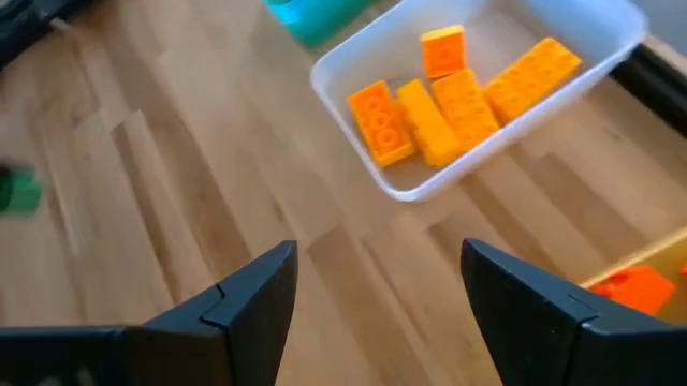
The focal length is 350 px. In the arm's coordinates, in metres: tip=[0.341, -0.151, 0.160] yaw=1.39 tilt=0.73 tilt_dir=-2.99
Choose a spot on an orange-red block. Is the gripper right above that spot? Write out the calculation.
Orange-red block: at (638, 288)
Going straight down, the gripper lands at: (427, 286)
Gap right in the picture ~ 0.121 m
Gap up in the picture ~ -0.006 m
Picture right, in the arm's axes = (cos(yaw), sin(yaw)) = (cos(1.39), sin(1.39)) = (0.180, 0.984)
Picture up, in the arm's axes = (-sin(yaw), cos(yaw)) = (-0.984, 0.180)
Move = gap right * picture right + gap up * picture up = 0.121 * (0.180, 0.984) + (-0.006) * (-0.984, 0.180) = (0.028, 0.118) m
Goal = tip + move = (0.341, -0.151) + (0.028, 0.118) = (0.369, -0.033) m
Distance to move = sqrt(0.028**2 + 0.118**2) = 0.121 m
Lined up (within 0.02 m)? 0.121 >= 0.02, so no
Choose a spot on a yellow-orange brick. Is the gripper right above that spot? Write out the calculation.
Yellow-orange brick: at (530, 79)
Going straight down, the gripper lands at: (427, 286)
Gap right in the picture ~ 0.088 m
Gap up in the picture ~ 0.146 m
Picture right, in the arm's axes = (cos(yaw), sin(yaw)) = (cos(1.39), sin(1.39)) = (0.180, 0.984)
Picture up, in the arm's axes = (-sin(yaw), cos(yaw)) = (-0.984, 0.180)
Move = gap right * picture right + gap up * picture up = 0.088 * (0.180, 0.984) + 0.146 * (-0.984, 0.180) = (-0.128, 0.113) m
Goal = tip + move = (0.341, -0.151) + (-0.128, 0.113) = (0.213, -0.038) m
Distance to move = sqrt((-0.128)**2 + 0.113**2) = 0.171 m
Lined up (within 0.02 m)? 0.171 >= 0.02, so no
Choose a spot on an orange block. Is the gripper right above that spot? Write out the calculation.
Orange block: at (373, 103)
Going straight down, the gripper lands at: (427, 286)
Gap right in the picture ~ -0.033 m
Gap up in the picture ~ 0.146 m
Picture right, in the arm's axes = (cos(yaw), sin(yaw)) = (cos(1.39), sin(1.39)) = (0.180, 0.984)
Picture up, in the arm's axes = (-sin(yaw), cos(yaw)) = (-0.984, 0.180)
Move = gap right * picture right + gap up * picture up = -0.033 * (0.180, 0.984) + 0.146 * (-0.984, 0.180) = (-0.150, -0.006) m
Goal = tip + move = (0.341, -0.151) + (-0.150, -0.006) = (0.191, -0.157) m
Distance to move = sqrt((-0.150)**2 + (-0.006)**2) = 0.150 m
Lined up (within 0.02 m)? 0.150 >= 0.02, so no
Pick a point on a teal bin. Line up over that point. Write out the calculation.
Teal bin: at (313, 17)
Going straight down, the gripper lands at: (427, 286)
Gap right in the picture ~ -0.080 m
Gap up in the picture ~ 0.231 m
Picture right, in the arm's axes = (cos(yaw), sin(yaw)) = (cos(1.39), sin(1.39)) = (0.180, 0.984)
Picture up, in the arm's axes = (-sin(yaw), cos(yaw)) = (-0.984, 0.180)
Move = gap right * picture right + gap up * picture up = -0.080 * (0.180, 0.984) + 0.231 * (-0.984, 0.180) = (-0.242, -0.037) m
Goal = tip + move = (0.341, -0.151) + (-0.242, -0.037) = (0.099, -0.188) m
Distance to move = sqrt((-0.242)**2 + (-0.037)**2) = 0.245 m
Lined up before the move (within 0.02 m)? 0.245 >= 0.02, so no
